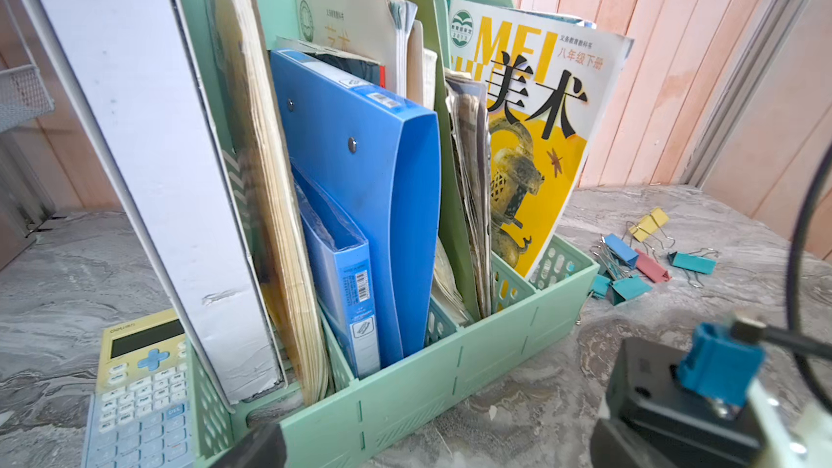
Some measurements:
**Question:** I want to know the distance between the gripper fingertips and the blue folder seen at (x=363, y=138). (Unit: centimetres) Digits only.
**Answer:** 12.6

**Question:** I want to know the distance between the gripper fingertips and the mint green file organizer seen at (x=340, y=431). (Unit: centimetres) Digits only.
**Answer:** 13.7

**Question:** I want to know the distance between the gripper fingertips and the pink clip. (Unit: centimetres) Digits only.
**Answer:** 44.9

